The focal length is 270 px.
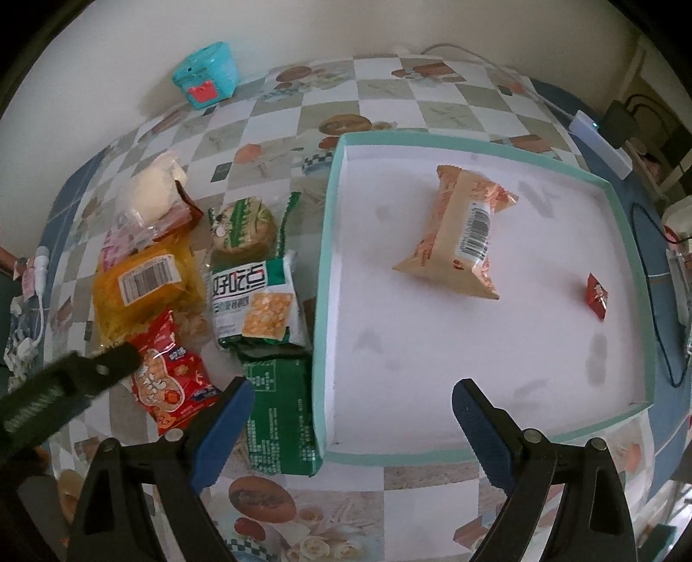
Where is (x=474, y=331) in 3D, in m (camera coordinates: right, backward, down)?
(0.081, -0.162, 0.018)

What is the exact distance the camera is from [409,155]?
0.647 ft

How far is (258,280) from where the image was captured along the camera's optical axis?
0.158 meters

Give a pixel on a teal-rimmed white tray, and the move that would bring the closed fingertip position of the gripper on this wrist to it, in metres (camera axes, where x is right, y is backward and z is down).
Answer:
(321, 276), offset (-0.018, -0.021, -0.052)

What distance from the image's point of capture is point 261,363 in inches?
5.82

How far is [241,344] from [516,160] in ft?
0.884

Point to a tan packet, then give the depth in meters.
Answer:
[463, 233], 0.139 meters

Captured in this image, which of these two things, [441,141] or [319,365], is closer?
[319,365]

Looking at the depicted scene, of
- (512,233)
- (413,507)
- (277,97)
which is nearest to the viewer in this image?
(413,507)

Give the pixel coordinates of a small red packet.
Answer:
(598, 295)

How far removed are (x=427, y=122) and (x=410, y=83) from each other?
9.6cm

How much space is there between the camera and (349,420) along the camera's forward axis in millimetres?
155

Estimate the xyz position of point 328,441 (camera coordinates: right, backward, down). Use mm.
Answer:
(-13, -145, 82)

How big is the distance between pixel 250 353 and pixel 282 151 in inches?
7.51

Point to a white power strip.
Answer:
[599,141]

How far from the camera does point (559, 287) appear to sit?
164 mm

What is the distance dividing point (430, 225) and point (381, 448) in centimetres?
14.0

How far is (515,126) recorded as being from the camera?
8.43 inches

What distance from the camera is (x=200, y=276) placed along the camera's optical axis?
181 mm

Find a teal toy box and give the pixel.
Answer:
[207, 76]

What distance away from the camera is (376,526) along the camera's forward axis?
0.133m

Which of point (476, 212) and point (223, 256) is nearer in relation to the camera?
point (476, 212)

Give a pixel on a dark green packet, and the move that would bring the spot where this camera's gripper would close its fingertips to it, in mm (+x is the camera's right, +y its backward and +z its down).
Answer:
[281,411], offset (-40, -10, 24)
